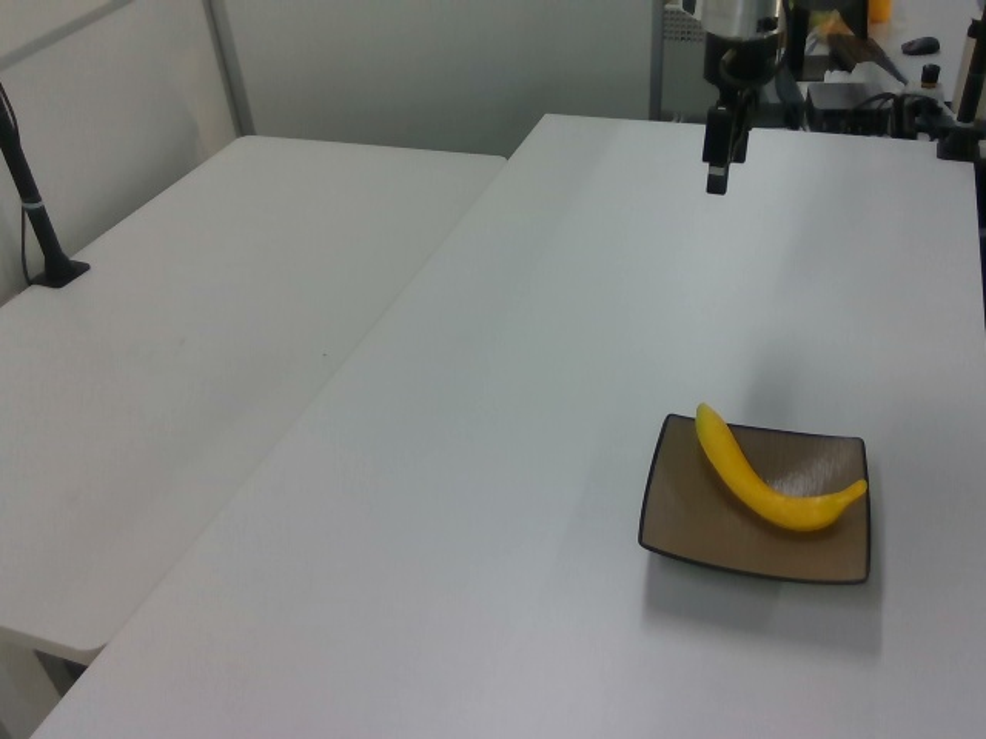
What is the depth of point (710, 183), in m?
1.05
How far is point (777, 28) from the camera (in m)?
0.96
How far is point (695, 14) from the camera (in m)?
1.01
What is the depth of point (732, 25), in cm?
95.8
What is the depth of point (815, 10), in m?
0.86
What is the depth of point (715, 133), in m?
1.00
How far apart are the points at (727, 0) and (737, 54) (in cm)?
5.8
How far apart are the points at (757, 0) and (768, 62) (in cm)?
7.3
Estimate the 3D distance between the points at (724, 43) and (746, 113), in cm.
7.9
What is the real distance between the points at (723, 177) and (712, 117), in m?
0.08
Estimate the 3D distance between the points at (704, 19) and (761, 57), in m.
0.07
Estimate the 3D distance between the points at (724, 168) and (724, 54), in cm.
12.2
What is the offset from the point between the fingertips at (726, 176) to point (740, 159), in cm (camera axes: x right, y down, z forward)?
2.3, -2.6, 2.7
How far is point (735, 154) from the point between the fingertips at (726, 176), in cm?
4.5
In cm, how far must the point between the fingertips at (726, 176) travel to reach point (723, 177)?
5.4
